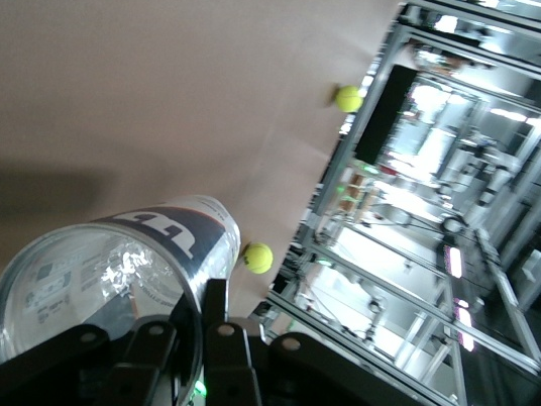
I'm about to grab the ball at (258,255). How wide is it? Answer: Just about 6.6 cm.
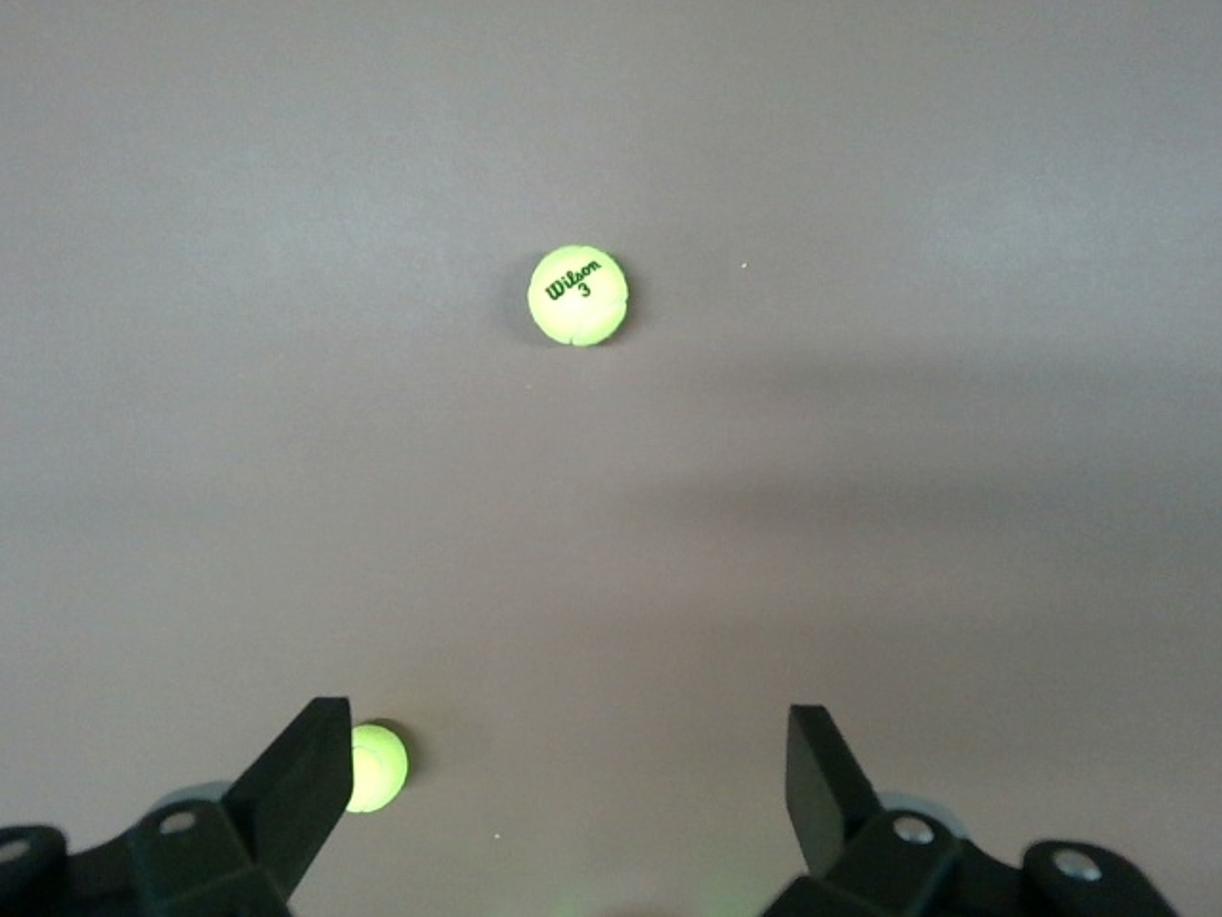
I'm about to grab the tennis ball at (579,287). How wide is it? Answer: Just about 6.7 cm.
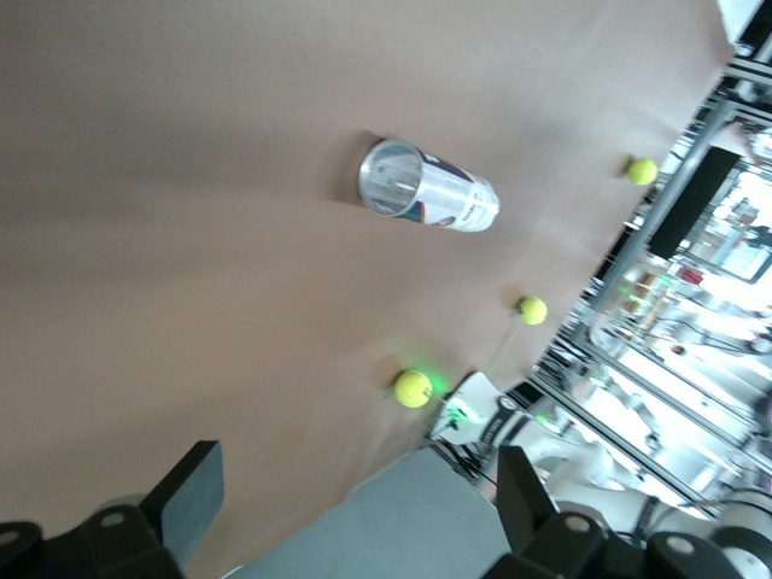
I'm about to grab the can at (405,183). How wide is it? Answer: Just about 6.7 cm.
